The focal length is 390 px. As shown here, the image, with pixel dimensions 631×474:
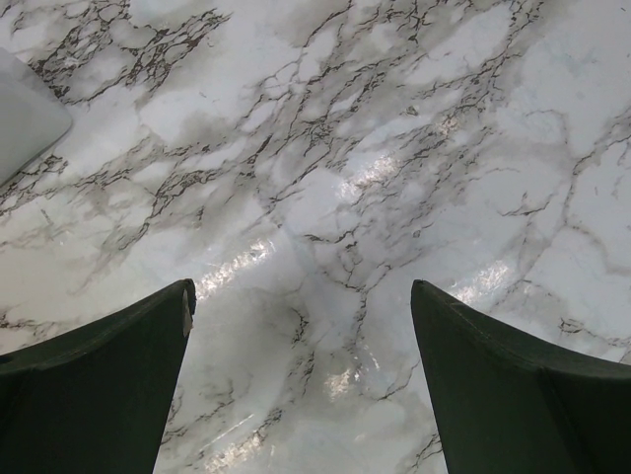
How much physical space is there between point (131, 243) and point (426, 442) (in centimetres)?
19.7

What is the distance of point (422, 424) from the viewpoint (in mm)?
213

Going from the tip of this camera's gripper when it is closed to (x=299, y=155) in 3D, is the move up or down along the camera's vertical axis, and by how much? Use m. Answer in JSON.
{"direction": "up", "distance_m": 0.067}

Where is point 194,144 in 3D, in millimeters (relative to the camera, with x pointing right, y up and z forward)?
(-69, 54, 216)

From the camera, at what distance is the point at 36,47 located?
0.216 meters

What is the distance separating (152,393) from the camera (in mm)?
113

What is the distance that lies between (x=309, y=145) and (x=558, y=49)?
158 mm

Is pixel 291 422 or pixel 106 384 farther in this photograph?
pixel 291 422

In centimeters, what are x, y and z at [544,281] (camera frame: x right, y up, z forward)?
(12.9, -2.3, 21.8)

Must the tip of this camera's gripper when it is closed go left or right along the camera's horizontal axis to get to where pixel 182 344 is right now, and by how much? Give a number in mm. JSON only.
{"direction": "left", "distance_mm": 42}

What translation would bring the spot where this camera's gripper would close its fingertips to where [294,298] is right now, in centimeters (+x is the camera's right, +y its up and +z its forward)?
(-0.7, -1.3, 6.5)

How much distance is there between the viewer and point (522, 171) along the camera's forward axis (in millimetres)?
221

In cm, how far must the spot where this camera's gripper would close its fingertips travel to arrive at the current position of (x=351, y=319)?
7.4

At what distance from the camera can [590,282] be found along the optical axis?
0.219 metres

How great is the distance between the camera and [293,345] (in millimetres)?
213

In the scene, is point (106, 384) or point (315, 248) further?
point (315, 248)

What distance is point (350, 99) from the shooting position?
220mm

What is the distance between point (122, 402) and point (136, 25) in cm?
21.1

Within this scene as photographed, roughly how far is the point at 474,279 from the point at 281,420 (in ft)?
0.435

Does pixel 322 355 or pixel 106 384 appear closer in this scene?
pixel 106 384

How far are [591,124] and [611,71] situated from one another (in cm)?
3.5

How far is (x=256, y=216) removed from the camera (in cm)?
21.5

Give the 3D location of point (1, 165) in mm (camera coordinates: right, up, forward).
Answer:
(-163, 39, 196)

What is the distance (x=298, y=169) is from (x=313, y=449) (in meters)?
0.155

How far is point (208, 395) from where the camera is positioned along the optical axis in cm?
21.0
